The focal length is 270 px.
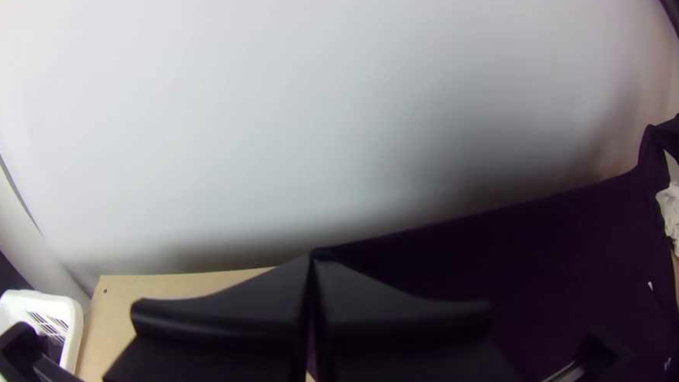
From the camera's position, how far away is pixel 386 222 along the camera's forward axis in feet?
1.322

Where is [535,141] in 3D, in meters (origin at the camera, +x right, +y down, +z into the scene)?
(0.344, -0.085, 0.363)

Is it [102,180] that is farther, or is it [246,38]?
[102,180]

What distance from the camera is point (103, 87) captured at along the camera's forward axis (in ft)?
0.659

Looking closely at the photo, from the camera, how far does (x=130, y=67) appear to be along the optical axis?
0.654ft

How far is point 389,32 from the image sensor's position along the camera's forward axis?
9.28 inches

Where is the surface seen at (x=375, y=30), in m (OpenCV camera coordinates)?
(0.040, -0.162, 0.233)

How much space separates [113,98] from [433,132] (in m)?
0.399

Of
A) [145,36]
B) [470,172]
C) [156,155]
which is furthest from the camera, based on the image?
[470,172]

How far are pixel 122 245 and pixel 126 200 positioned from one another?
0.125 m

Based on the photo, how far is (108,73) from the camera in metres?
0.193

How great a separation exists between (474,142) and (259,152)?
291mm

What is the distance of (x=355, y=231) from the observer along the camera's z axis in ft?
1.322

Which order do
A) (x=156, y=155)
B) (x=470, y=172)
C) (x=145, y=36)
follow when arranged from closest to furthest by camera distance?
(x=145, y=36)
(x=156, y=155)
(x=470, y=172)

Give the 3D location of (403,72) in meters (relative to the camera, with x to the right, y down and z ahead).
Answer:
(0.072, -0.129, 0.266)

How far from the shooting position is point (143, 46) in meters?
0.191

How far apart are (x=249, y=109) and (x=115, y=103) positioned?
174mm

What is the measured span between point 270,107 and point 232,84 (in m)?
0.048

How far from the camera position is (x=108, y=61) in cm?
18.5

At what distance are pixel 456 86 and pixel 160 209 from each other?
0.434m

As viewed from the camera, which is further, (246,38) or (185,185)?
(185,185)

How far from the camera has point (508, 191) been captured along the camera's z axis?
0.418m

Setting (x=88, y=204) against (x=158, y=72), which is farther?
(x=88, y=204)
